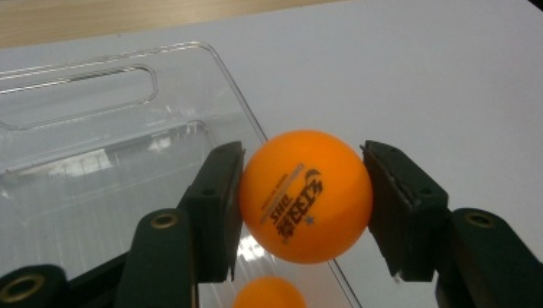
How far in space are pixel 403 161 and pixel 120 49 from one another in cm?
27.3

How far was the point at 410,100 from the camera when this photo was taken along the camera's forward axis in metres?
0.32

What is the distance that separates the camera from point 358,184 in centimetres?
8.4

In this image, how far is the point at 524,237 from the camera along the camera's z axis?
25.4 cm

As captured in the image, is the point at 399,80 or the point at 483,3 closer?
the point at 399,80

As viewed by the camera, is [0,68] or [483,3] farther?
[483,3]

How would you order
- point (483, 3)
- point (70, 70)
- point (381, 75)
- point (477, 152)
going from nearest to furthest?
point (70, 70) < point (477, 152) < point (381, 75) < point (483, 3)

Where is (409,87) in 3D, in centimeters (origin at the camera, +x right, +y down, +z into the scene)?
(14.4, -7.0, 32.5)

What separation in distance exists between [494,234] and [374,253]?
0.570ft

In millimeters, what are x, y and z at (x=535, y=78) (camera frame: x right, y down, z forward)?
(325, -93, 379)

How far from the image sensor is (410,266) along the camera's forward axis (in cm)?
7.3

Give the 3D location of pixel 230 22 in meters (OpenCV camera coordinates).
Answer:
(-0.043, -0.137, 0.324)

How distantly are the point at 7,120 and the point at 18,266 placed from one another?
107 millimetres

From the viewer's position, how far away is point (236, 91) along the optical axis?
27.0 centimetres

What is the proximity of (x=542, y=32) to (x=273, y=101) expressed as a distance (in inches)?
17.43

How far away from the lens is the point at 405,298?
0.21 metres

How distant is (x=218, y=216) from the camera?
0.07 metres

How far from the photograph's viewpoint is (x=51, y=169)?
0.689 feet

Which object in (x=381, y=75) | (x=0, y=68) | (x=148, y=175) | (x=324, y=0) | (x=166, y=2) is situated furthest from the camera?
(x=324, y=0)

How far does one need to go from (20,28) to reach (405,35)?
406mm

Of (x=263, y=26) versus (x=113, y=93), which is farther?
(x=263, y=26)

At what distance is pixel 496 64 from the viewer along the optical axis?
14.94 inches

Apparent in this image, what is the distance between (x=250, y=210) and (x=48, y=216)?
0.566ft
